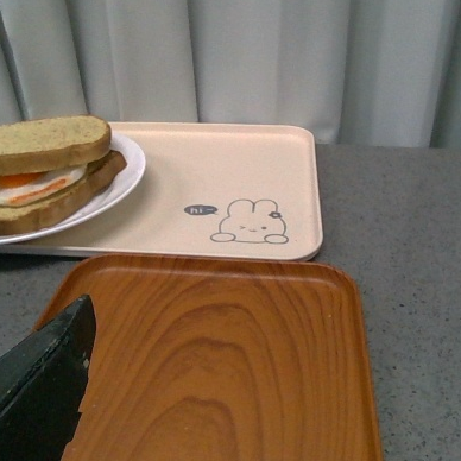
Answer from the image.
gripper advance to level with the wooden tray seen at [232, 370]: 13.6 cm
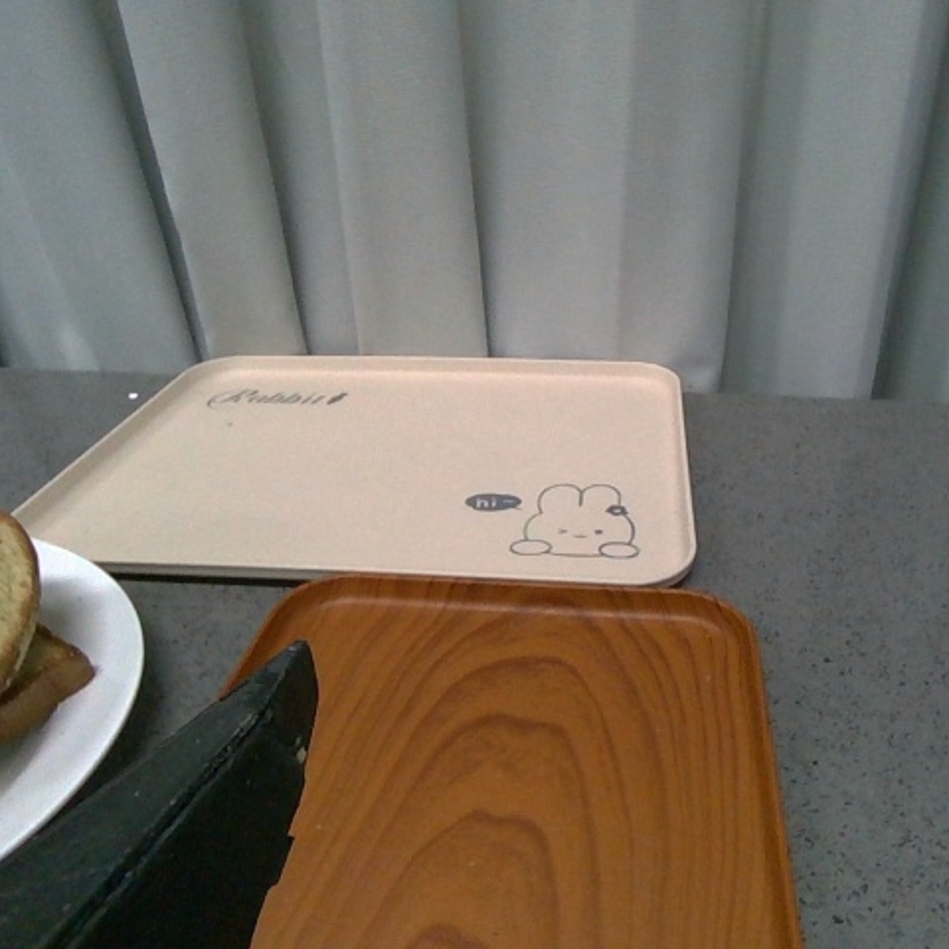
gripper advance to level with the wooden tray seen at [544, 756]: 14.0 cm
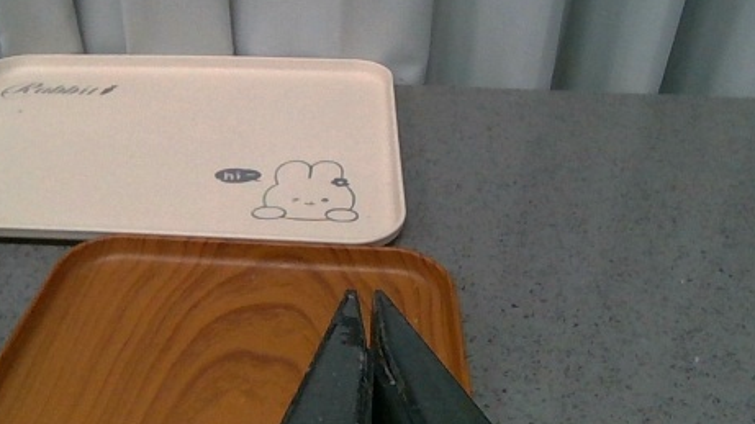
gripper advance to level with the wooden tray seen at [123, 414]: 12.4 cm
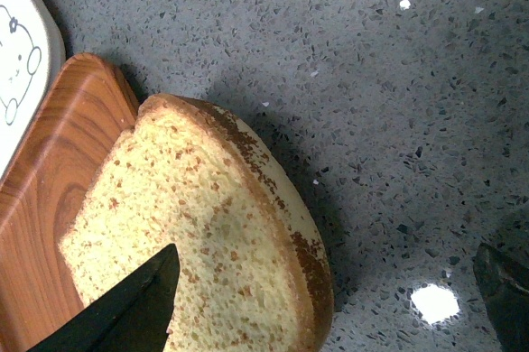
gripper advance to level with the wooden tray seen at [88, 106]: 11.7 cm
